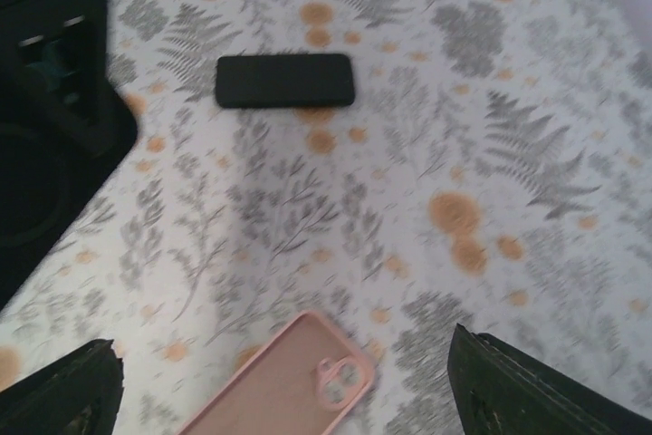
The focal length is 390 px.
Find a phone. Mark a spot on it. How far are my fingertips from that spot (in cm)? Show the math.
Where the fingertips would meet: pixel (292, 359), depth: about 9.5 cm
Phone: pixel (283, 80), depth: about 40.9 cm
Ahead = object depth - fingertip depth = 40.9 - 9.5 = 31.4 cm
Right of the fingertips: about -0.2 cm
Down from the fingertips: about -18.2 cm
Distance = sqrt(ahead^2 + right^2 + down^2) = sqrt(31.4^2 + (-0.2)^2 + (-18.2)^2) = 36.3 cm
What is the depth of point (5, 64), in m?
0.145
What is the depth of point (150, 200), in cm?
35.7
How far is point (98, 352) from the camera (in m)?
0.088
